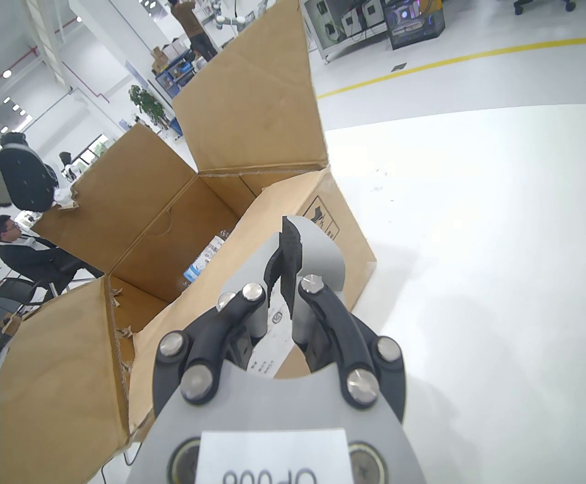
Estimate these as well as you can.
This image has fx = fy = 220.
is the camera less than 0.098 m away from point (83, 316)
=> no
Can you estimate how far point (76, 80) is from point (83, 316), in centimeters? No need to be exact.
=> ~733 cm
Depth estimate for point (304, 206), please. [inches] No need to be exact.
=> ~7 in
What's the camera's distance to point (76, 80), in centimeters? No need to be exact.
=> ~467 cm
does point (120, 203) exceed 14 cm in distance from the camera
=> yes
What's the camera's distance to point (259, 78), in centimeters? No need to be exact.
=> ~19 cm
